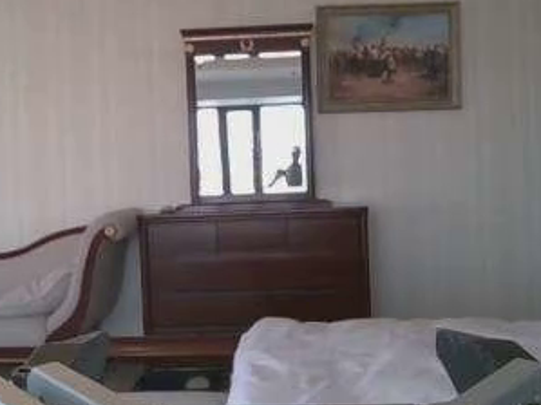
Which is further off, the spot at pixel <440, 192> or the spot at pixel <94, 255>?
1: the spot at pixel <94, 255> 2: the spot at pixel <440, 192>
2
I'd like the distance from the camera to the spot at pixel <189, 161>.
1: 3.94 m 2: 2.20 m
1
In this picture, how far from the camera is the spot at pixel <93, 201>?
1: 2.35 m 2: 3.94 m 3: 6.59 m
2
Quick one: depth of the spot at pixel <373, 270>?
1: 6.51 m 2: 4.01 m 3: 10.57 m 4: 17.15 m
2
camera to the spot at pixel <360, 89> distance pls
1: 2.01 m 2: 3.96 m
2
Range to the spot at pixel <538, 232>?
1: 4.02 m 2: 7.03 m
1
